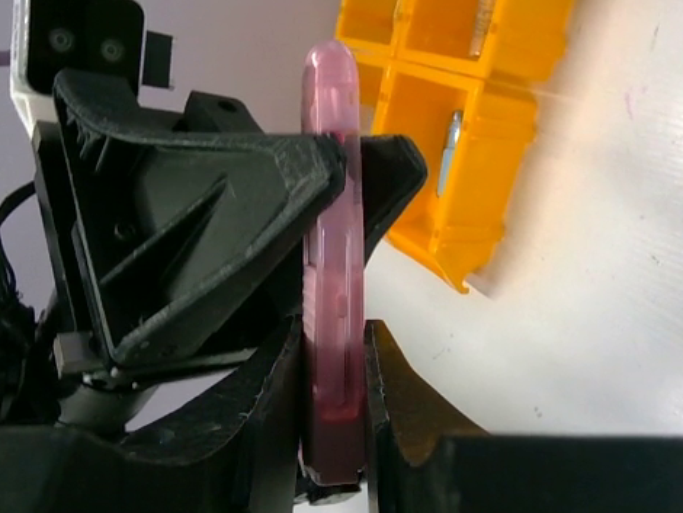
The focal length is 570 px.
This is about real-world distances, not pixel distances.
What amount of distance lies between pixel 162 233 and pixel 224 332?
40 mm

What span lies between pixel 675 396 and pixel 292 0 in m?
0.571

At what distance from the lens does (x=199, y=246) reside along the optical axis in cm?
14.5

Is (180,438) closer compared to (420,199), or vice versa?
(180,438)

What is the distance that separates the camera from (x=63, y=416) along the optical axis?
24.0 cm

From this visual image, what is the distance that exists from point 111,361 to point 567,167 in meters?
0.389

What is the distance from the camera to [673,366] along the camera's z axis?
0.368 m

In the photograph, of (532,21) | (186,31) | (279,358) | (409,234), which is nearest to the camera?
(279,358)

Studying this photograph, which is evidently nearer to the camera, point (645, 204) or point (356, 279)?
point (356, 279)

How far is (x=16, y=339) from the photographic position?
21.8 cm

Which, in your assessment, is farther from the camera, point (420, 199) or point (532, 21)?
point (420, 199)

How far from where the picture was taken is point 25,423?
0.779 feet

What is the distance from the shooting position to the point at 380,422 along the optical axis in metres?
0.081

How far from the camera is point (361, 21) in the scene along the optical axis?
0.592m

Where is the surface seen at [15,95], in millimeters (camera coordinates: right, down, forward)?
(-119, -59, 209)

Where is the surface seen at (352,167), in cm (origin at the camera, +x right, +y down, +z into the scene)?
(0.2, -1.9, 12.5)

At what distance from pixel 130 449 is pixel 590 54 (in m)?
0.452

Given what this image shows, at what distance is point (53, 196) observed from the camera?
18.0cm

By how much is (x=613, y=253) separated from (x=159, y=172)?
351mm

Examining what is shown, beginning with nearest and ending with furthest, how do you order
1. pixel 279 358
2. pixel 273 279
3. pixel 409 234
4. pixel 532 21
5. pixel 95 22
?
1. pixel 279 358
2. pixel 273 279
3. pixel 95 22
4. pixel 532 21
5. pixel 409 234

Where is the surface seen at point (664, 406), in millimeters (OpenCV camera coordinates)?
(216, 100, 373)

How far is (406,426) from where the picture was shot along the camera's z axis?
78 millimetres

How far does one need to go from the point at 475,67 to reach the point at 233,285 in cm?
34.8
